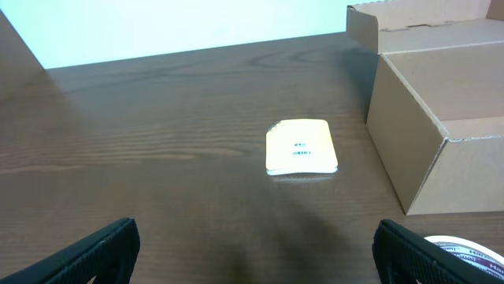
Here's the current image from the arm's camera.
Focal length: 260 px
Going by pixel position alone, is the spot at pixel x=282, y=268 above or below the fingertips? below
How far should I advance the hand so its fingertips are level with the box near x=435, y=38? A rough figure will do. 26 centimeters
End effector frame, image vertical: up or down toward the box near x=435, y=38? up
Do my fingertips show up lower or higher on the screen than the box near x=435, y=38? lower
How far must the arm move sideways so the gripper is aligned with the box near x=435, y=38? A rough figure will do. right 22 centimeters
